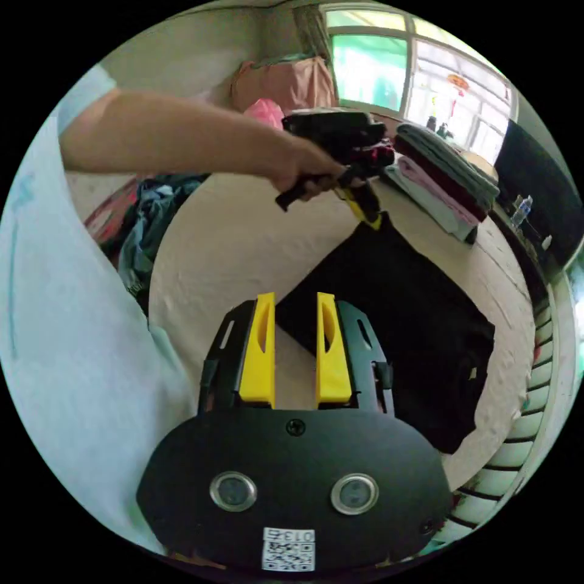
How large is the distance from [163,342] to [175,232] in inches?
14.38

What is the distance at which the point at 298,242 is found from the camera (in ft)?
1.321

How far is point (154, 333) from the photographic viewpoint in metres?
0.296

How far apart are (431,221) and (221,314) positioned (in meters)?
0.696

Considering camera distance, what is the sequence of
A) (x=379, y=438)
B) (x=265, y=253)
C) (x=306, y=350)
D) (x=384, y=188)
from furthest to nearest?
(x=384, y=188) > (x=265, y=253) > (x=306, y=350) > (x=379, y=438)

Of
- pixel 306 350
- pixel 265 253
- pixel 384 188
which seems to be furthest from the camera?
pixel 384 188

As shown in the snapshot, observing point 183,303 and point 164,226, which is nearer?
point 183,303

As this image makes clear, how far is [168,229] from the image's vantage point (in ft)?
1.544

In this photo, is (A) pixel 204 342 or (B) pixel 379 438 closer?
(B) pixel 379 438

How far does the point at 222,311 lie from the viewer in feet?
1.068

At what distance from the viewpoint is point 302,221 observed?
17.20 inches

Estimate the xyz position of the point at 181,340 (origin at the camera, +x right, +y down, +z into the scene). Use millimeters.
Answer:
(-230, 87, 299)

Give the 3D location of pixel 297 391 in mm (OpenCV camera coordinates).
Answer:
(5, 157, 262)

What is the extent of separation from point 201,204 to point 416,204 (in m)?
0.787

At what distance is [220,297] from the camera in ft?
1.116

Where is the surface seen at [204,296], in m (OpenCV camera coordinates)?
(-0.195, -0.003, 0.342)

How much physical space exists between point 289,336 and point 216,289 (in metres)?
0.187

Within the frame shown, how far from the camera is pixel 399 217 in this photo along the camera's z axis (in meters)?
0.442

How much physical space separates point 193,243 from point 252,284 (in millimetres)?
245

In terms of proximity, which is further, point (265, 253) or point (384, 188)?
point (384, 188)

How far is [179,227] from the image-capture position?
464 millimetres

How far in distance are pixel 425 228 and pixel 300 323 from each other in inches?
19.88

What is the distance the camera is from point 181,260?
0.396 meters
